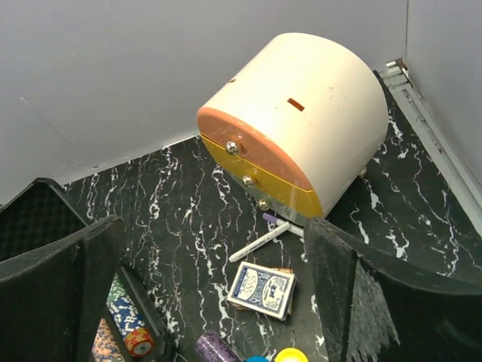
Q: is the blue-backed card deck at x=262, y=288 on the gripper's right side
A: yep
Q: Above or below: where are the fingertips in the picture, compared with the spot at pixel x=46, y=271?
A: In the picture, the fingertips are above the spot at pixel x=46, y=271.
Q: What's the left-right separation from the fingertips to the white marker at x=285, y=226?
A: It's 0.107 m to the right.
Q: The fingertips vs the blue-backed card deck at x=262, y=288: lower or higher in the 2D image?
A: In the 2D image, the fingertips appear higher than the blue-backed card deck at x=262, y=288.
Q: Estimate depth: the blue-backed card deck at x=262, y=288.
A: The camera is 0.490 m from the blue-backed card deck at x=262, y=288.
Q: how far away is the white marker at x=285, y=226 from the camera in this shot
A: Roughly 0.558 m from the viewpoint.
